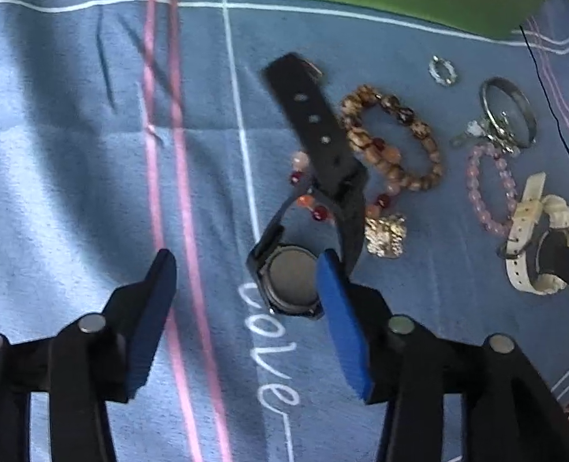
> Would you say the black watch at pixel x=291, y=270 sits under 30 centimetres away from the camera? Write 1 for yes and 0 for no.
1
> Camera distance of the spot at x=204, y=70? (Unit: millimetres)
About 166 millimetres from the camera.
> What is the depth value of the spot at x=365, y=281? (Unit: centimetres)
17.4 centimetres from the camera.
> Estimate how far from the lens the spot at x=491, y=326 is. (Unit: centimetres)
Roughly 19.4 centimetres.
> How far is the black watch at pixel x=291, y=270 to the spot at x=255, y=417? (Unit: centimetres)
About 7.3 centimetres apart.
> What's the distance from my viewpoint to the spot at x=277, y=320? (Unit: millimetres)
Close to 160 millimetres.
